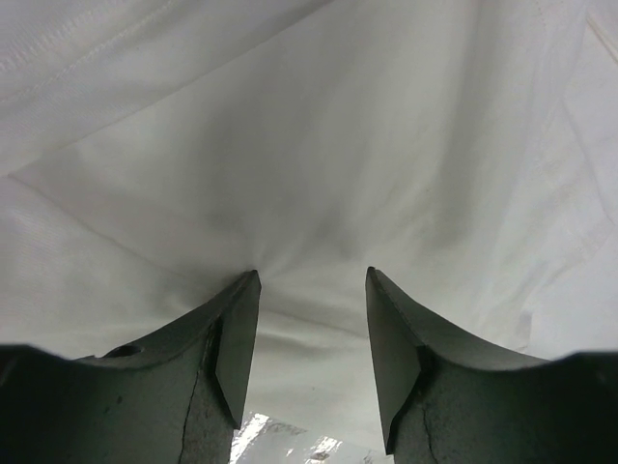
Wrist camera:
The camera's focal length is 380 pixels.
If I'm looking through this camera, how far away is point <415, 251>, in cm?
17.6cm
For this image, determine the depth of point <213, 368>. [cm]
8.3cm
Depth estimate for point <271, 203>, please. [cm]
14.7cm
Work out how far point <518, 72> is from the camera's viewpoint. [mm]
155mm
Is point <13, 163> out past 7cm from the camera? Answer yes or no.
yes
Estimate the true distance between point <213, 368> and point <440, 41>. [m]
0.136m
